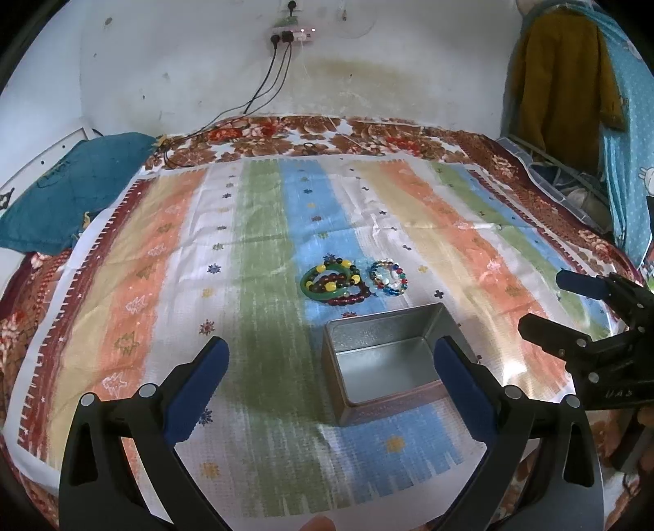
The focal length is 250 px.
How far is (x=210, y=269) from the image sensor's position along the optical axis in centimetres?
36.6

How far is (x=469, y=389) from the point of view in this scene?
0.073 meters

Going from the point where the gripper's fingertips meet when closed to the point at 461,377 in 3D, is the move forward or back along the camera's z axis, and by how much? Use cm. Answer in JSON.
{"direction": "back", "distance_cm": 5.0}

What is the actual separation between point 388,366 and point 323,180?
0.490m

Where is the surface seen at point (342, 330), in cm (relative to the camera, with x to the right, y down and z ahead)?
(1.2, 6.3, 25.5)

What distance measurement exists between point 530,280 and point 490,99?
1.147 meters

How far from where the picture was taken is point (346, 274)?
1.215 ft

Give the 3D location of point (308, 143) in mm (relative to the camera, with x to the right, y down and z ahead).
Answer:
(-81, -443, 802)

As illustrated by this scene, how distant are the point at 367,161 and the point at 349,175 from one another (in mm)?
154

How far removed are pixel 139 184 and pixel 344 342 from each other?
76.8 centimetres

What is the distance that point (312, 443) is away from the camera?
0.201 m

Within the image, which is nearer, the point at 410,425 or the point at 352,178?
the point at 410,425

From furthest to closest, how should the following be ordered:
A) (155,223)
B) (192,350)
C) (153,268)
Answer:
(155,223), (153,268), (192,350)

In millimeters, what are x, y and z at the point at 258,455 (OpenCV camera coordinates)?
(-69, 176, 183)

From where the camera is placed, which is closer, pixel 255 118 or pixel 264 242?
pixel 264 242

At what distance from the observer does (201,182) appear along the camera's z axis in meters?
0.576

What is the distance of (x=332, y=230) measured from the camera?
46.6 cm

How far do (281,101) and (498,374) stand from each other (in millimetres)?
1084

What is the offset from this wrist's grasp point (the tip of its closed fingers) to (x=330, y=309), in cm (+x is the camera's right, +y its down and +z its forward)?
(-0.1, 1.9, 20.7)

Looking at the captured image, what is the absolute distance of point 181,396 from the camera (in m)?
0.065

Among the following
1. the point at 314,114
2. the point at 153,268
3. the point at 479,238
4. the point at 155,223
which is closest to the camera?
the point at 153,268

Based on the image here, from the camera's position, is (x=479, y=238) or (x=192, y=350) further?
(x=479, y=238)

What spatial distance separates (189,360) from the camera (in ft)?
0.821

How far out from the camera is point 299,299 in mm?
346

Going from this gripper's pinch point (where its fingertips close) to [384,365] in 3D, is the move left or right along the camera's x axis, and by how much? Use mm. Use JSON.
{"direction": "right", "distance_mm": 63}

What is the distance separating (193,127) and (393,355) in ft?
3.524

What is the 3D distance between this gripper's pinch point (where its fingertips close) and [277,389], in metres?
0.156
